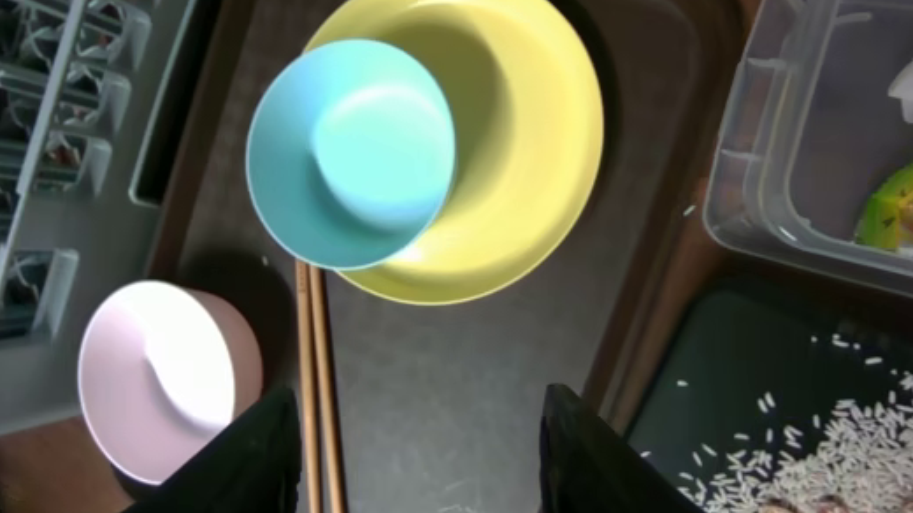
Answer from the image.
width (the blue bowl located at (x=352, y=155)): 115 millimetres
the pink bowl located at (x=171, y=376)–the yellow plate located at (x=524, y=120) distance: 281 millimetres
the pink bowl located at (x=171, y=376) distance from viewpoint: 379 millimetres
